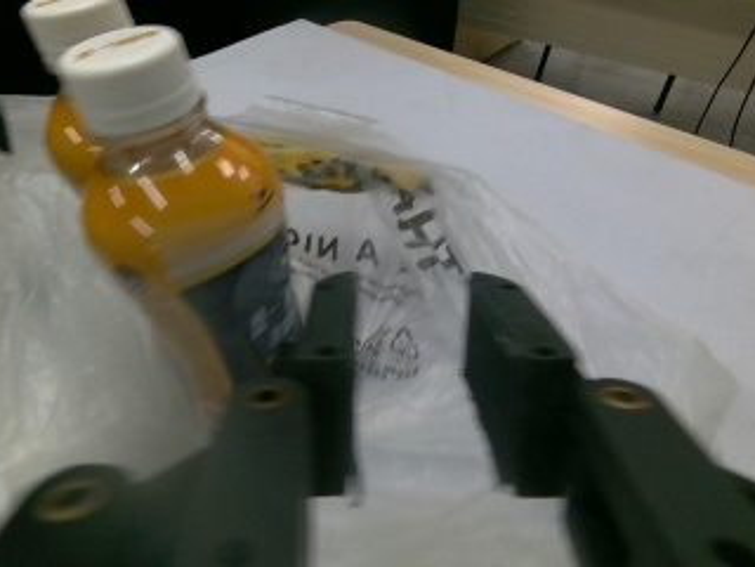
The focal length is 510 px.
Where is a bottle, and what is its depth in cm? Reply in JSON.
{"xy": [182, 190], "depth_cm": 13.4}
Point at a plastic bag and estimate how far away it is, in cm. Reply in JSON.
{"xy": [86, 386], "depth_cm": 25.6}
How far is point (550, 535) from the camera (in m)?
0.193
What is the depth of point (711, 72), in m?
1.252
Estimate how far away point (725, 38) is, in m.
1.195
